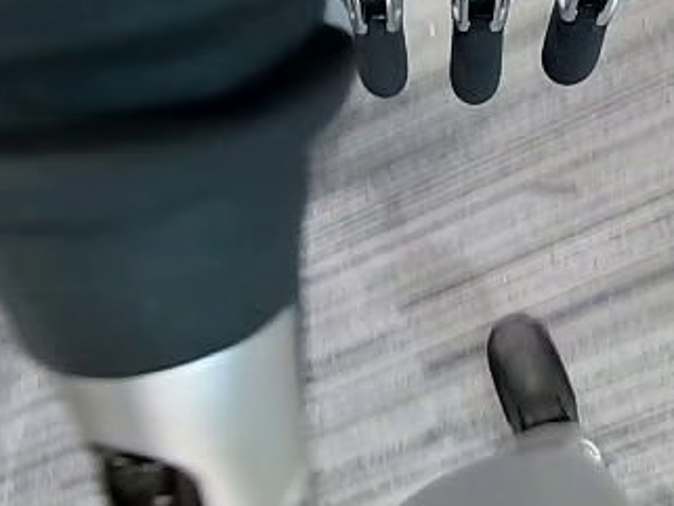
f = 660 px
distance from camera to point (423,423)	24.3 inches
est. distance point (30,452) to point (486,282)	20.3 inches
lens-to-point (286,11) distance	2.5 inches
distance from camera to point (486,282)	24.2 inches
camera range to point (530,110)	24.5 inches
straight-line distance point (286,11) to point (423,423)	23.2 inches
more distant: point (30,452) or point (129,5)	point (30,452)
